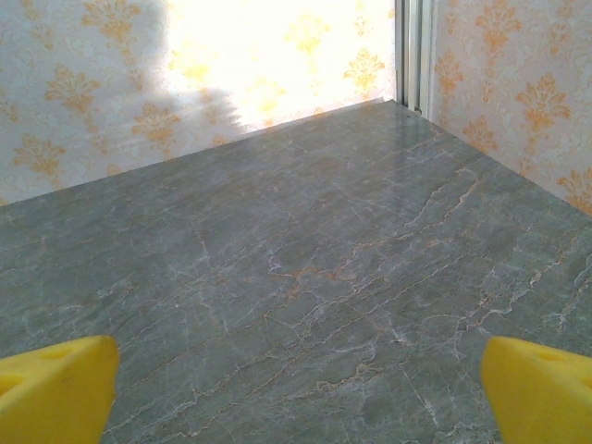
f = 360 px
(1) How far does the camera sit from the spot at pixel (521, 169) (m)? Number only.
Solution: 0.389
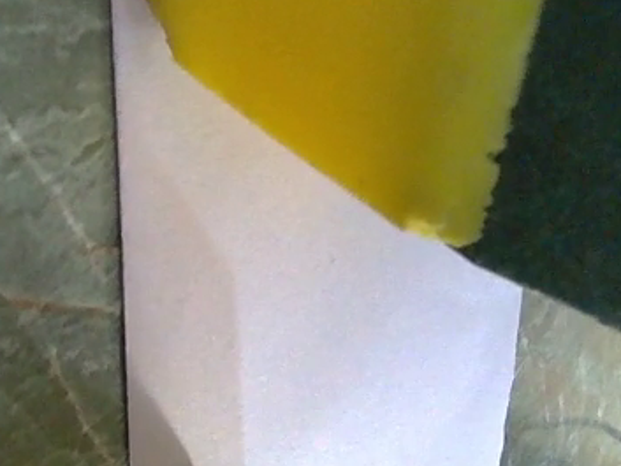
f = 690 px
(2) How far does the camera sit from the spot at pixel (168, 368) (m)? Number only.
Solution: 0.079
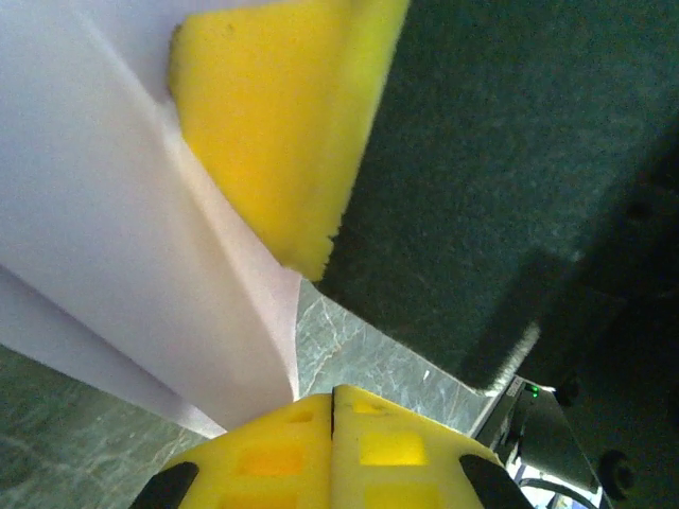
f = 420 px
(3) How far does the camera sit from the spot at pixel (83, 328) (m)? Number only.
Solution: 0.062
